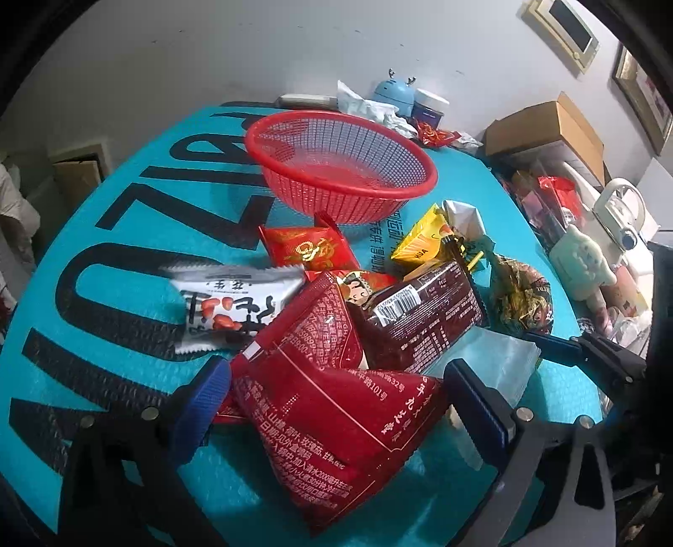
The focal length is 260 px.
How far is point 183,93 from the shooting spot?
16.01 inches

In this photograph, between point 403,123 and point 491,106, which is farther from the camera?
point 491,106

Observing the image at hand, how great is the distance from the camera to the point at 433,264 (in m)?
0.143

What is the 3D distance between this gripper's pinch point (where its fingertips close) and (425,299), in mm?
55

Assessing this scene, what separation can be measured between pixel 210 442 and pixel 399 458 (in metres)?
0.095

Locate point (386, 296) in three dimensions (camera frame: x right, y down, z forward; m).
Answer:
(0.026, 0.006, 0.129)

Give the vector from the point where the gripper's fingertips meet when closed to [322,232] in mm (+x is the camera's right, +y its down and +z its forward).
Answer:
(-7, -67, 30)

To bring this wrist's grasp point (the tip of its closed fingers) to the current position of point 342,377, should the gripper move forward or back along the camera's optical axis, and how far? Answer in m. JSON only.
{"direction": "back", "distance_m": 0.037}

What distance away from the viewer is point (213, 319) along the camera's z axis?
0.115m

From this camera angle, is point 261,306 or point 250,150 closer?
point 261,306

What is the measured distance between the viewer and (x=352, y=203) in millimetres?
180

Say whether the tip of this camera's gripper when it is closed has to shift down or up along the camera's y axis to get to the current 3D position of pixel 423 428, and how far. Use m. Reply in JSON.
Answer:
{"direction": "down", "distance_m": 0.029}

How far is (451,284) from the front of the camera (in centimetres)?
13.7

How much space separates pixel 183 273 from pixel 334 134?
0.250 meters

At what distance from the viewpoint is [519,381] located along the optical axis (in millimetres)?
114

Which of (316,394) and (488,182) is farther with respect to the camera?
(488,182)

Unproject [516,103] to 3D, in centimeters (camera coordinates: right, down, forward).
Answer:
(44.5, -44.3, 39.1)

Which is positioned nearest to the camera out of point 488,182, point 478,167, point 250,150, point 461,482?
point 461,482

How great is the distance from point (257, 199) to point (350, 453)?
0.709 ft

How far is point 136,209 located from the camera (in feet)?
0.610

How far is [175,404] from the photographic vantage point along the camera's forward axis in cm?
6.8

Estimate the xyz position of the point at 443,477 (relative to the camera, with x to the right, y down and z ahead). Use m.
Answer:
(0.066, 0.117, 0.114)

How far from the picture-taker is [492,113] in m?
0.432

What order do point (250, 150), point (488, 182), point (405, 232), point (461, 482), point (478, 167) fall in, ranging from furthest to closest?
point (478, 167) → point (488, 182) → point (405, 232) → point (250, 150) → point (461, 482)

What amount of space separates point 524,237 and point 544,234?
0.123 meters

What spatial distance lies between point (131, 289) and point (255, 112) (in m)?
0.387

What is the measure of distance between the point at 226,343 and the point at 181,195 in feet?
0.547
